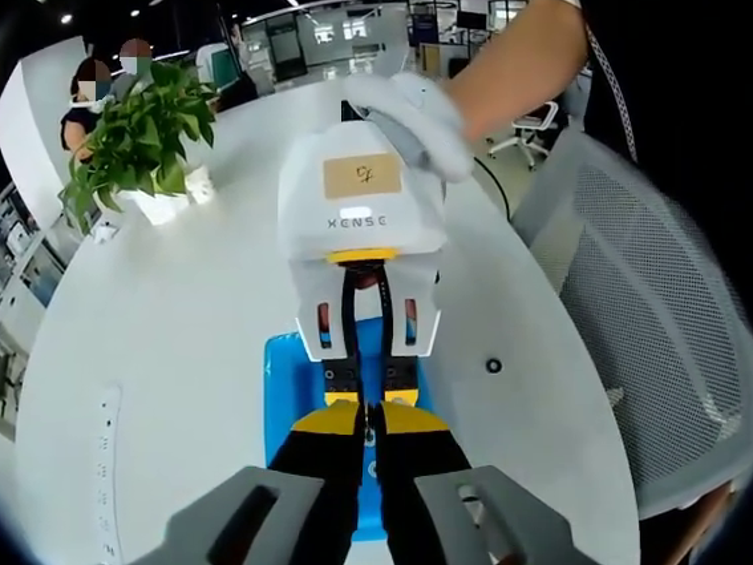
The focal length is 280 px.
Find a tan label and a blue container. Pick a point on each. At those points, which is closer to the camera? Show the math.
Tan label: pixel (360, 174), depth ~ 8.9 cm
Blue container: pixel (292, 378), depth ~ 24.1 cm
Depths: 8.9 < 24.1
Closer to the camera: tan label
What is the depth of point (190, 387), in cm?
25.1
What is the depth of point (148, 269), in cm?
40.3
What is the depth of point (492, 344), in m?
0.245
